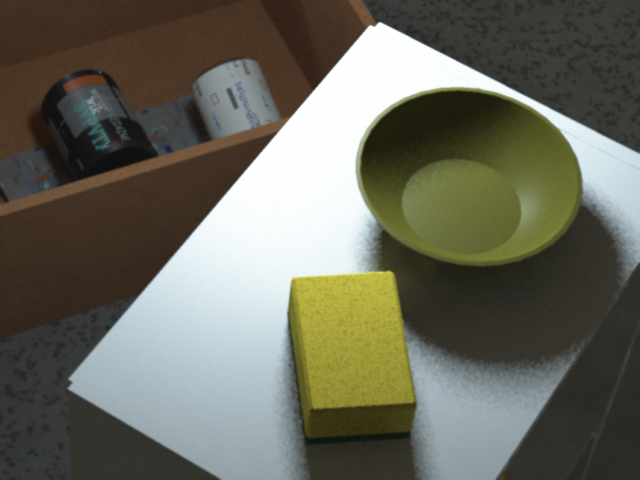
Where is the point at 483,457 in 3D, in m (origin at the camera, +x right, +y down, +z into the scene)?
(0.088, 0.117, 1.068)

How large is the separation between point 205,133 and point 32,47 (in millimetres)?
189

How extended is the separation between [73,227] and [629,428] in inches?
19.72

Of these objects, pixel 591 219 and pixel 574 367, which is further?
pixel 574 367

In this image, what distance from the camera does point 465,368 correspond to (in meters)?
1.101

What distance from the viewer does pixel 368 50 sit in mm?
1238

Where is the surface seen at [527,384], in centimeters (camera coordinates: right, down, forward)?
(11.4, 8.0, 109.8)

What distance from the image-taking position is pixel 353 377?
3.450ft

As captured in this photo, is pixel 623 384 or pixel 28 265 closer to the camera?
pixel 623 384

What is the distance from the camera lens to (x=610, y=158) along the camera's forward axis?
1201mm

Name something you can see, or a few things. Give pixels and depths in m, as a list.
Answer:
- sponge [350,358]: 1.058 m

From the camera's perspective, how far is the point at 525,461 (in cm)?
136.7

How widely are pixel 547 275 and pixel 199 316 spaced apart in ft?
0.663

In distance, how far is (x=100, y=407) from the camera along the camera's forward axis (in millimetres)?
1067

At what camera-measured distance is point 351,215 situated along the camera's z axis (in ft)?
3.803

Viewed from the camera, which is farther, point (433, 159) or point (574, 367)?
point (574, 367)

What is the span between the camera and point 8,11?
1.832 metres

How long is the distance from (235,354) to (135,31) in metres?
0.886
